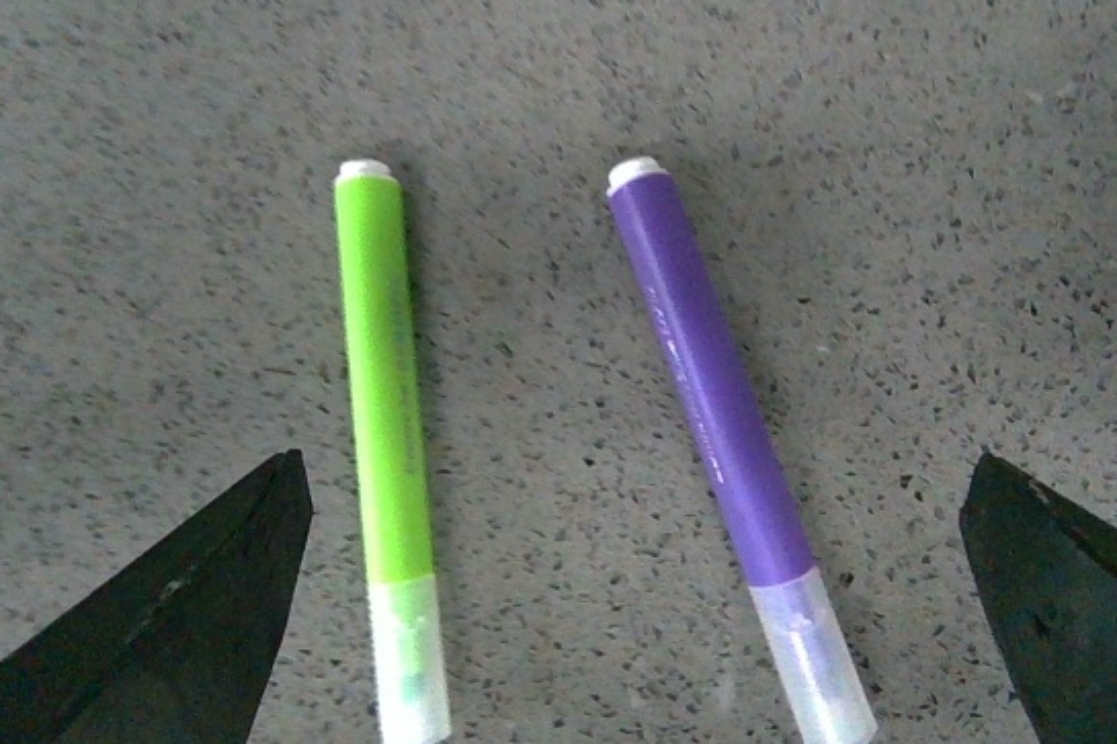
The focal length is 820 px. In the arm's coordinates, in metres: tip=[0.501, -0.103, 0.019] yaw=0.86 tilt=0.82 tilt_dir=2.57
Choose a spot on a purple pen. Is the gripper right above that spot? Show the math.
Purple pen: at (820, 677)
Where the gripper would land: (640, 520)
Offset right in the image ≈ 0.036 m
Offset up in the image ≈ -0.031 m
Image right, in the arm's axes = (cos(yaw), sin(yaw)) = (cos(0.86), sin(0.86)) = (0.652, 0.758)
Image up, in the arm's axes = (-sin(yaw), cos(yaw)) = (-0.758, 0.652)
Move = offset right × image right + offset up × image up = 0.036 × (0.652, 0.758) + (-0.031) × (-0.758, 0.652) = (0.047, 0.007) m
Goal = tip + move = (0.501, -0.103) + (0.047, 0.007) = (0.548, -0.096) m
Length of the move = √(0.047² + 0.007²) = 0.048 m
Lined up (within 0.02 m)? 0.048 ≥ 0.02, so no
